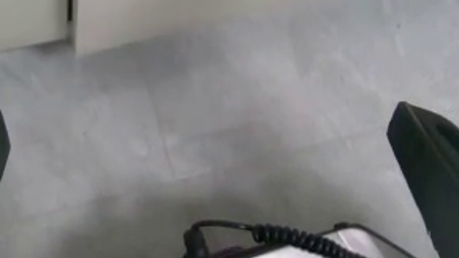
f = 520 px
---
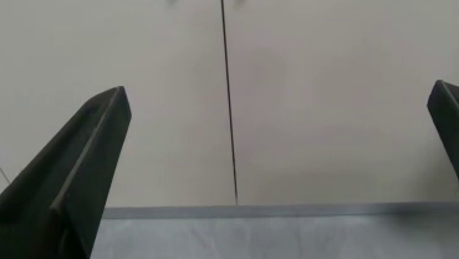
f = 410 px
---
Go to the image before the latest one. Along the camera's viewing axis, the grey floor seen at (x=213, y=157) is 825 millimetres out.
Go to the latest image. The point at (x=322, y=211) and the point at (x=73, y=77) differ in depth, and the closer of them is the point at (x=73, y=77).
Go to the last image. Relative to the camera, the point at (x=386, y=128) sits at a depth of 600 millimetres.
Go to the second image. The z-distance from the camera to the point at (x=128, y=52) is 528 millimetres.
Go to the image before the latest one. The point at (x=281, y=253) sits 571 millimetres from the camera.
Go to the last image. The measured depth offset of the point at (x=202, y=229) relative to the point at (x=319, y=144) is 190 millimetres.
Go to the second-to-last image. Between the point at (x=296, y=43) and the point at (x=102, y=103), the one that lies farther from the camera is the point at (x=296, y=43).
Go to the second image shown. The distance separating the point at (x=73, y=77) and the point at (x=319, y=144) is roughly 369 millimetres.
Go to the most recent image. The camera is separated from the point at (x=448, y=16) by 475 millimetres.
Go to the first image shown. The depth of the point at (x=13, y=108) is 735 millimetres.
